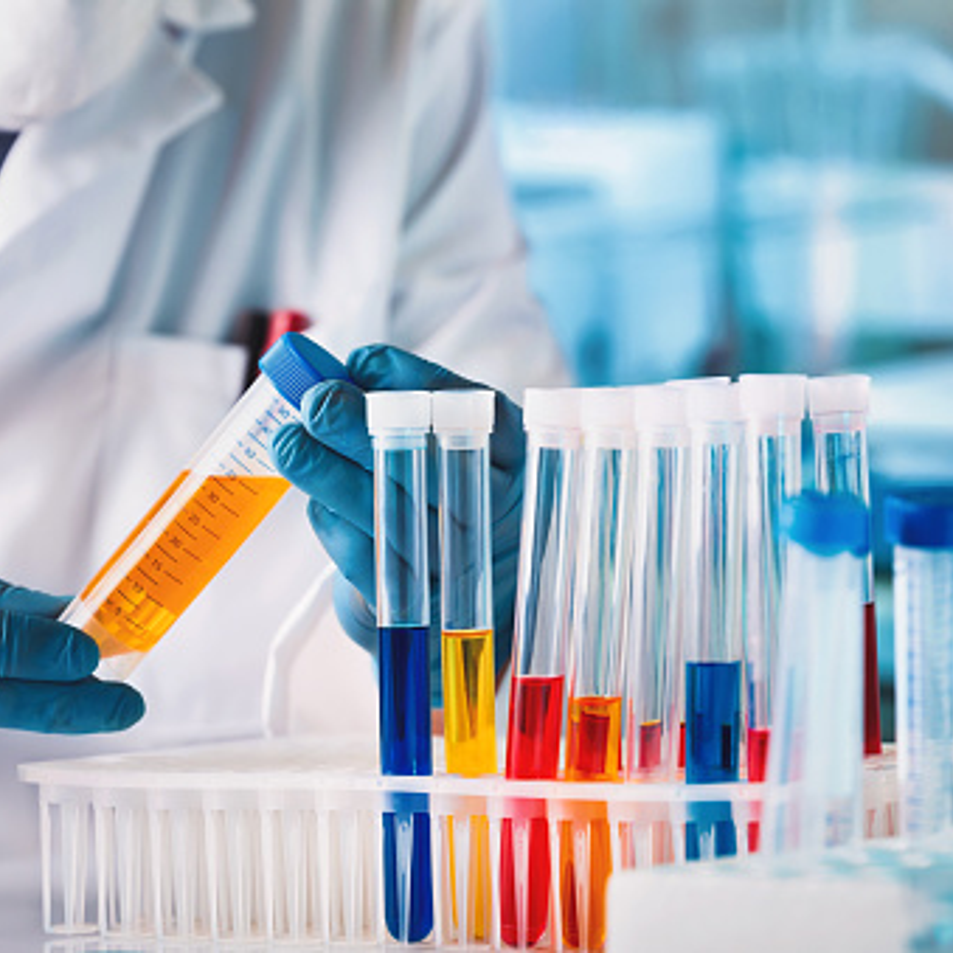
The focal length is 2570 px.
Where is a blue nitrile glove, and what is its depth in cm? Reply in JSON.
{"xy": [352, 487], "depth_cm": 79.6}
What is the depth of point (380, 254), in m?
1.040
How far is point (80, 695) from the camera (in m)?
0.801
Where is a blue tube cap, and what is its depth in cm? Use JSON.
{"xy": [299, 366], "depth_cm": 76.8}
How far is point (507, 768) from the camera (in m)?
0.724
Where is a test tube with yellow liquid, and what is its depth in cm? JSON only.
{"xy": [201, 515], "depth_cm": 78.1}
